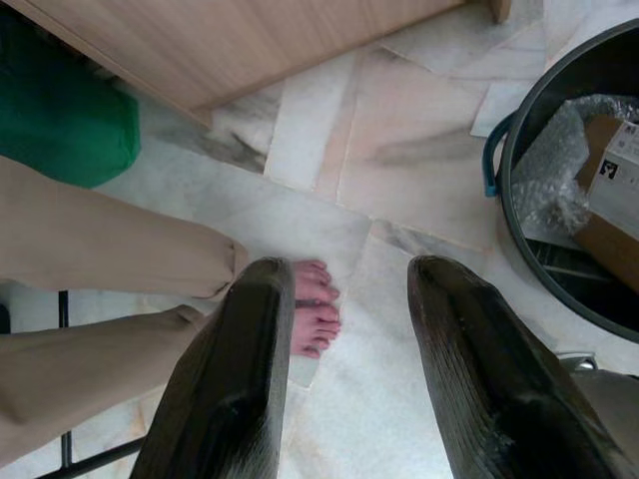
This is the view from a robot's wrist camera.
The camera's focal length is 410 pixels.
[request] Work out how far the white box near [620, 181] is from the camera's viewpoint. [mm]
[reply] 393
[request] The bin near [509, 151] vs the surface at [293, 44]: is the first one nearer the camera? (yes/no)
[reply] yes
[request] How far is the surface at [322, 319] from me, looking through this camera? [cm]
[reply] 66.1
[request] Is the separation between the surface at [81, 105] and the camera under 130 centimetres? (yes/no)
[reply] yes
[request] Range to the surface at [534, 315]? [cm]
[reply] 59.1
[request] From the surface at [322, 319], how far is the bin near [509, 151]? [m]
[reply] 0.399
